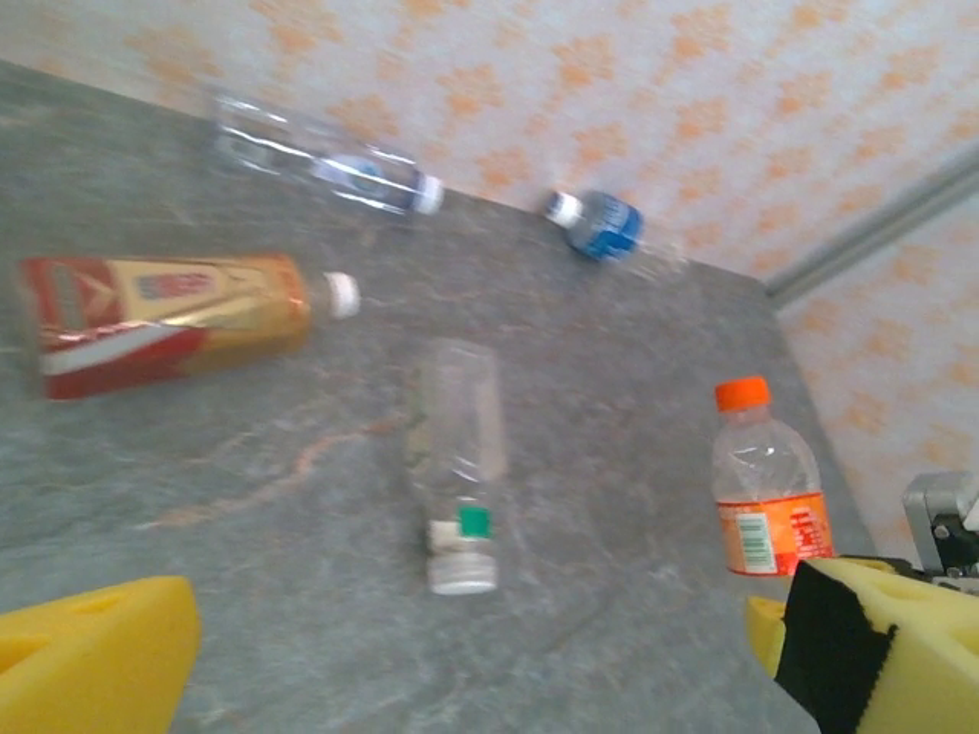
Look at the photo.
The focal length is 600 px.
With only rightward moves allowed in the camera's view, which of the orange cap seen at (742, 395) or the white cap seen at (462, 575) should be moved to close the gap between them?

The white cap

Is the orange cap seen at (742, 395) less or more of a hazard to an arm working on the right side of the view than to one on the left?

More

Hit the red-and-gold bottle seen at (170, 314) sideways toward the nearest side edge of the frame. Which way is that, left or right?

Left

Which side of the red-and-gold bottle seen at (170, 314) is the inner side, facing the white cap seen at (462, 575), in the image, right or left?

Right

